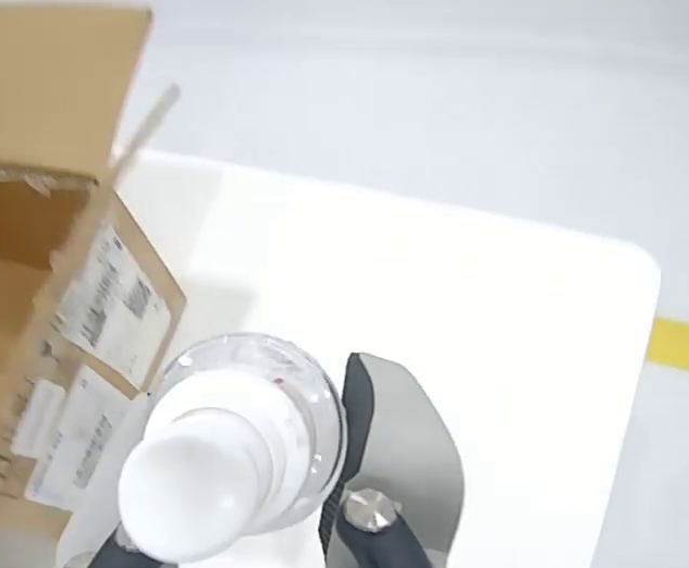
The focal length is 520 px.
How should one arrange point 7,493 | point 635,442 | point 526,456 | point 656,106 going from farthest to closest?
point 656,106 → point 635,442 → point 526,456 → point 7,493

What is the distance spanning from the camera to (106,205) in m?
0.340

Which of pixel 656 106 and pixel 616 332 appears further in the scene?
pixel 656 106

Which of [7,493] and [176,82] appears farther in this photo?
[176,82]

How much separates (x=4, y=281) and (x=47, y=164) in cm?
22.2

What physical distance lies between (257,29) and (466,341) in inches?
59.91

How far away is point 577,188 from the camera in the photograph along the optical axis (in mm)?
1278

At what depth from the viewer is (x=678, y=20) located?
60.18 inches

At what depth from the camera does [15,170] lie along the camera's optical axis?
363 mm

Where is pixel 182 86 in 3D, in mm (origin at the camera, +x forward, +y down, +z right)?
(1588, -565, -485)

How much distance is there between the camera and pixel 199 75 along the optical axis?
160.5cm

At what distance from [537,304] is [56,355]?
36.2cm

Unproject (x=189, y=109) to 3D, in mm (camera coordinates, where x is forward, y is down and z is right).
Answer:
(1540, -483, -451)

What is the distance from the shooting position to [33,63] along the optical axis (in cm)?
38.1

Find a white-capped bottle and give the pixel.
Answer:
(185, 497)

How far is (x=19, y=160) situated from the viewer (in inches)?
14.23

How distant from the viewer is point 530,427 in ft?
1.303

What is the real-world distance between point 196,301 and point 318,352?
0.124m
